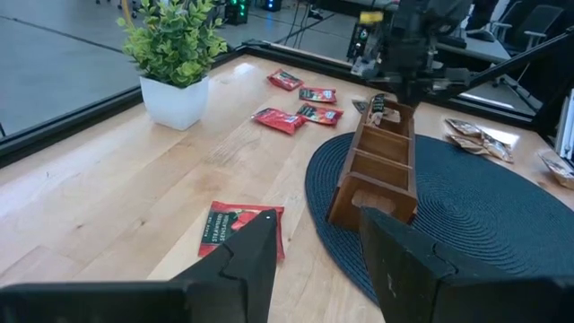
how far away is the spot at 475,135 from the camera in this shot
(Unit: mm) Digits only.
543

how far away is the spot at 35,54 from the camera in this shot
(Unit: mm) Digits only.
2453

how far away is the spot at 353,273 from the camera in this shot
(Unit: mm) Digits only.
264

